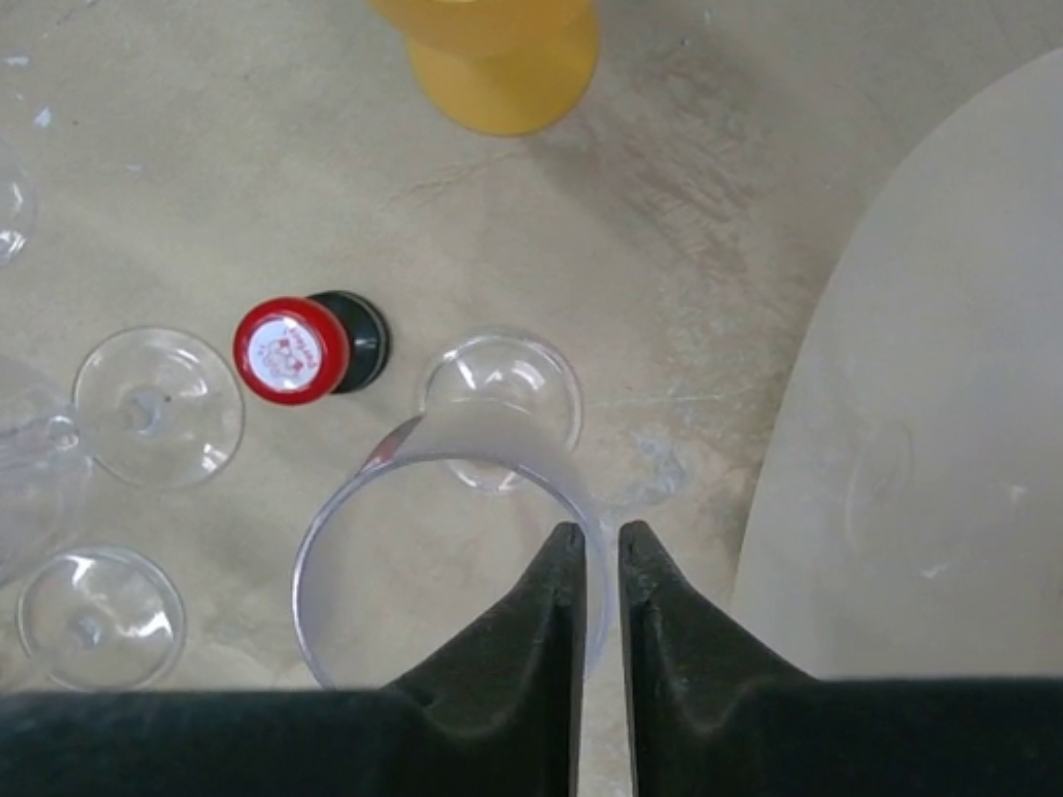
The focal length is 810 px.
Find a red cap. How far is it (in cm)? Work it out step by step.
Pixel: (291, 344)
Opposite edges: (233, 351), (349, 351)
Apparent size = 349 - 233 = 116 px
Actual size: about 3.6 cm
Distance = focal length * actual size / apparent size = 810 * 3.6 / 116 = 25.1 cm
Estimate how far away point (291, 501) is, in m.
0.34
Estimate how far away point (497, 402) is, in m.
0.34
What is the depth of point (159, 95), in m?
0.31
